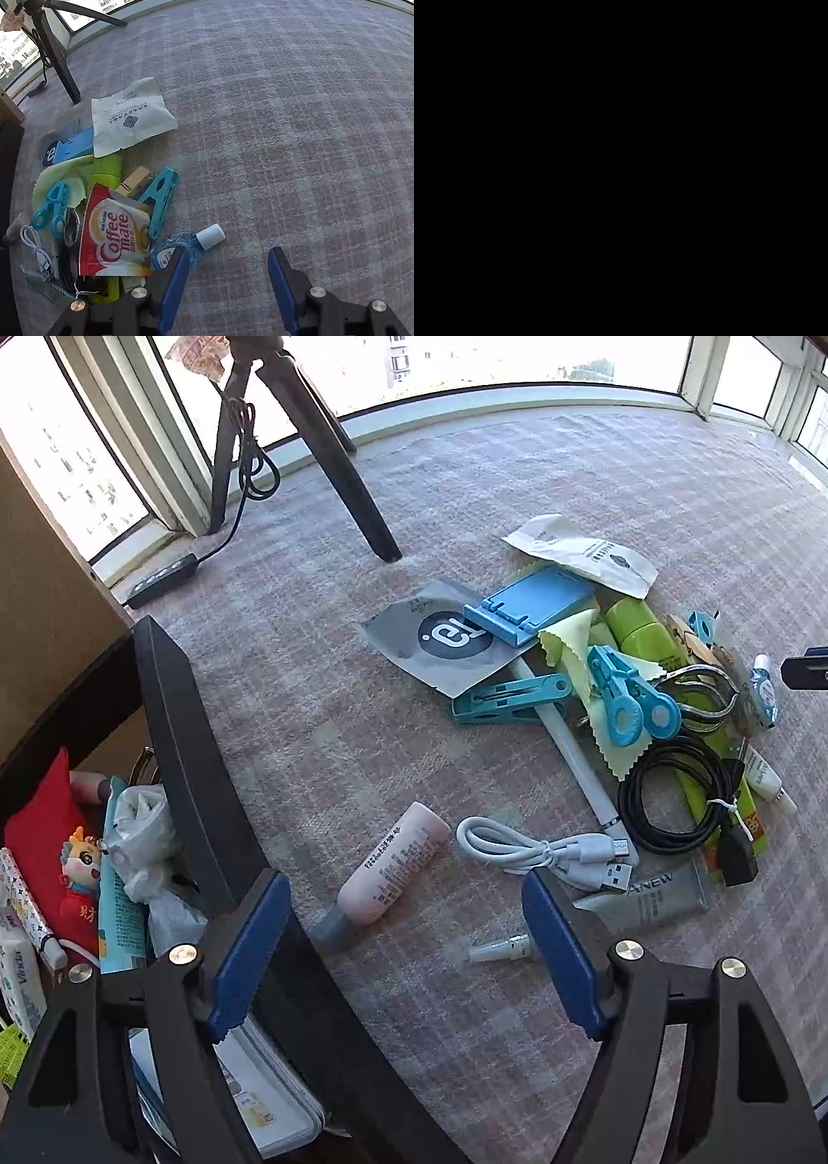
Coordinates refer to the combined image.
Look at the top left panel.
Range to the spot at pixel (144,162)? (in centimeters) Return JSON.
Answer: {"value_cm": 18.7}
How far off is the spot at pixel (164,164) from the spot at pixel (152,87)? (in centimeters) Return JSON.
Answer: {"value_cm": 9.4}
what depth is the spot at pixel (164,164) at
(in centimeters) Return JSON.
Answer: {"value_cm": 18.1}
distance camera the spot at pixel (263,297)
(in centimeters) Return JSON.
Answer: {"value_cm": 12.8}
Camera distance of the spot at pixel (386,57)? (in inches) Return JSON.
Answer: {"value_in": 7.3}
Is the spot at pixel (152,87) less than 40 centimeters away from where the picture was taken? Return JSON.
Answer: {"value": true}
